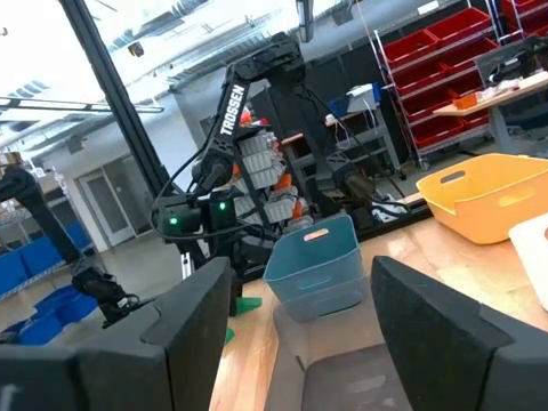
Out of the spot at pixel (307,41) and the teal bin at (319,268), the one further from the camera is the spot at pixel (307,41).
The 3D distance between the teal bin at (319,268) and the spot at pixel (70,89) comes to 4.80 meters.
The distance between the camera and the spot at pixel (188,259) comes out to 0.74 meters.
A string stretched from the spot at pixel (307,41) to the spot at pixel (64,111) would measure 3.01 meters.
